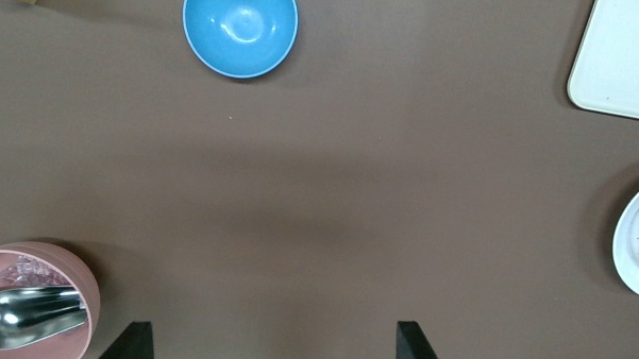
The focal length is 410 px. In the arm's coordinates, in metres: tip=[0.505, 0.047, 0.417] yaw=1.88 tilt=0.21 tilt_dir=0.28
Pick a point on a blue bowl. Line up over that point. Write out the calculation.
Blue bowl: pixel (240, 15)
Where the gripper would land: (295, 129)
Error right in the image ~ -0.064 m
Error up in the image ~ 0.148 m
Image right, in the arm's axes = (cos(yaw), sin(yaw)) = (cos(1.88), sin(1.88)) = (-0.304, 0.953)
Image up, in the arm's axes = (-sin(yaw), cos(yaw)) = (-0.953, -0.304)
Move = error right * image right + error up * image up = -0.064 * (-0.304, 0.953) + 0.148 * (-0.953, -0.304) = (-0.122, -0.106) m
Goal = tip + move = (0.505, 0.047) + (-0.122, -0.106) = (0.383, -0.059) m
Length of the move = sqrt((-0.122)**2 + (-0.106)**2) = 0.162 m
Lined up before the move (within 0.02 m)? 0.162 >= 0.02, so no
